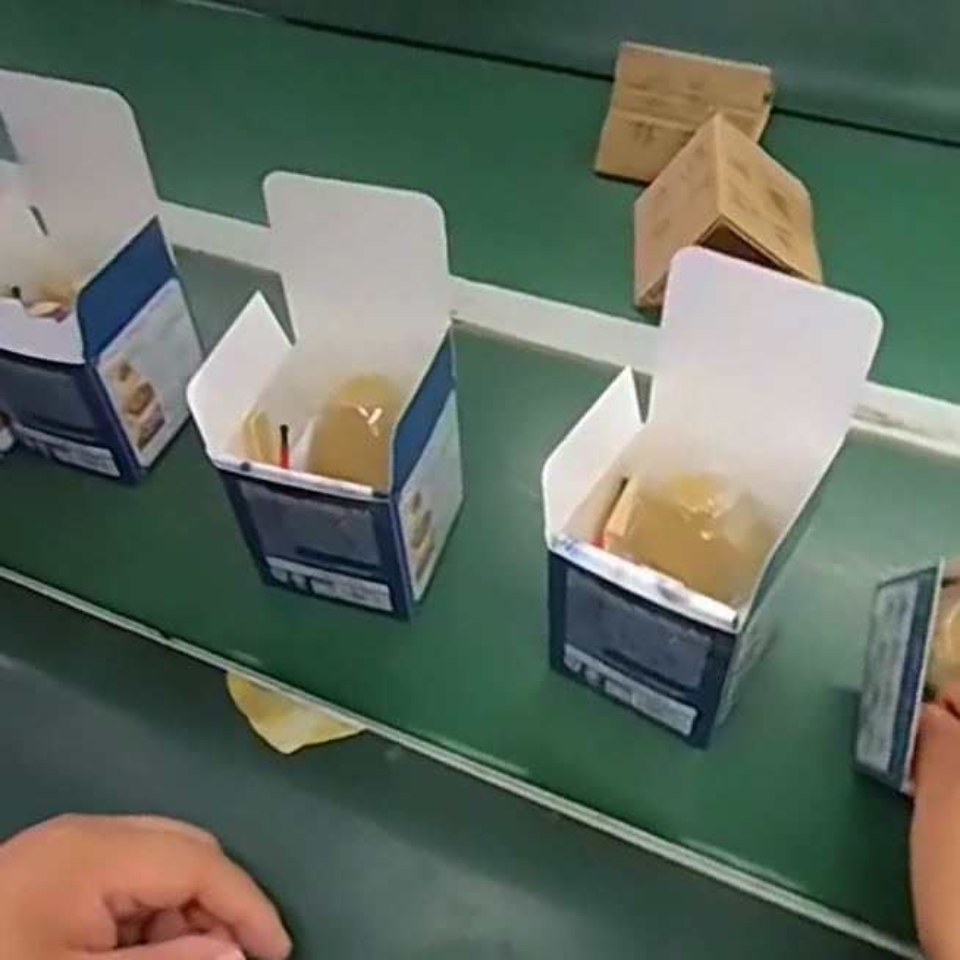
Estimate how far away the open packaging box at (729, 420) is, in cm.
40.8
